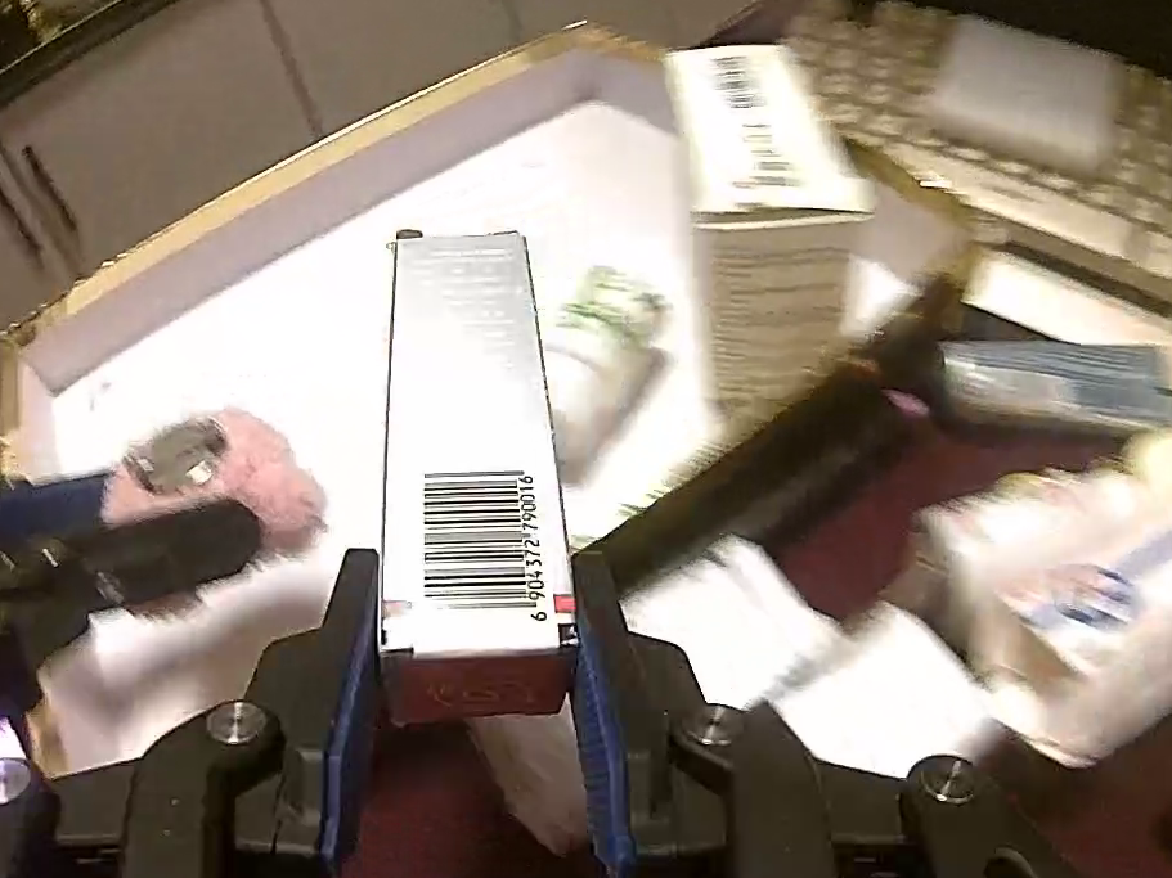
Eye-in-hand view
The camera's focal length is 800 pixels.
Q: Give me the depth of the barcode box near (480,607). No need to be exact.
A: About 10 cm
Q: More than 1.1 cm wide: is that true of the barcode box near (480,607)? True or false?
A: True
